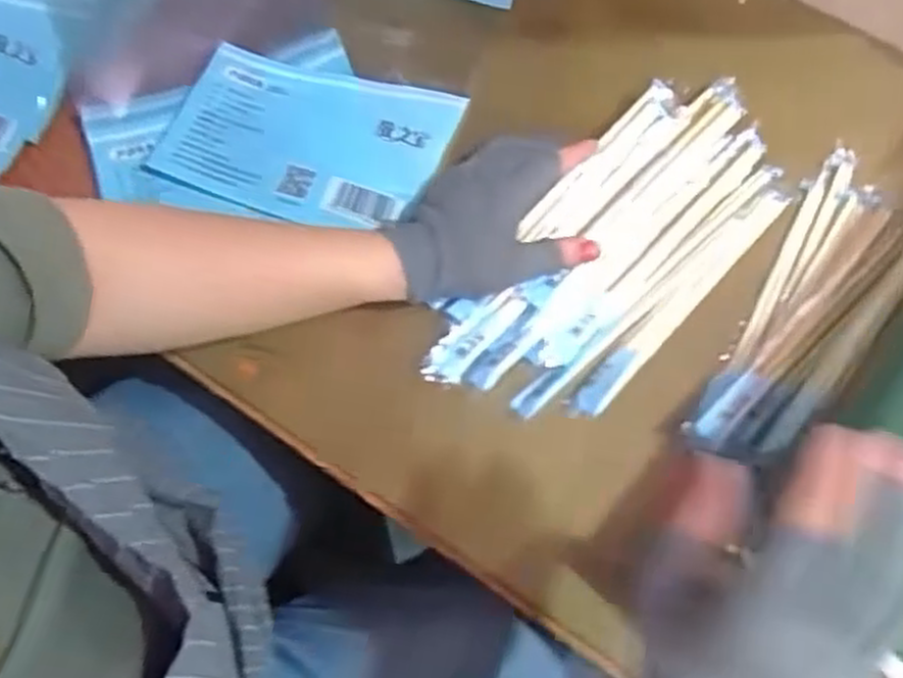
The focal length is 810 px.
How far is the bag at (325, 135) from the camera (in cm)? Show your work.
Edges: (175, 114), (435, 172)
Real size ~ 19.3 cm
Size in the image = sqrt((435 - 175)**2 + (172 - 114)**2) = 266 px
Depth = focal length * real size / size in the image = 810 * 19.3 / 266 = 58.8 cm
